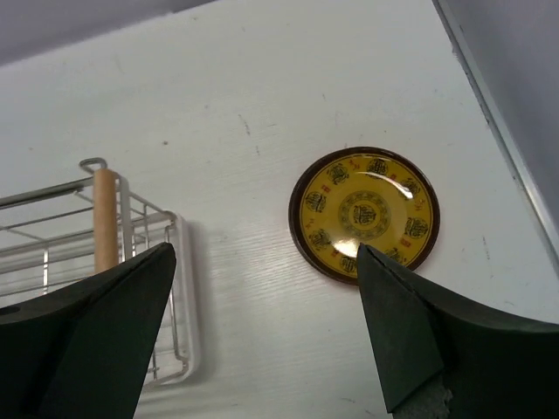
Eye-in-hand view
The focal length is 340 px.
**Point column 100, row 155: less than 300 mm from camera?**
Nope

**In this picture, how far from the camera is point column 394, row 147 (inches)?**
Approx. 15.8 in

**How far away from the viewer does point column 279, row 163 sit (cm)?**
Approx. 41.8 cm

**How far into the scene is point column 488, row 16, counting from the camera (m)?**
Approx. 0.408 m

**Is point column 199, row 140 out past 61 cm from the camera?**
Nope

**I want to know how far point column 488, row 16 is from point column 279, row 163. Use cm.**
Approx. 30.9 cm

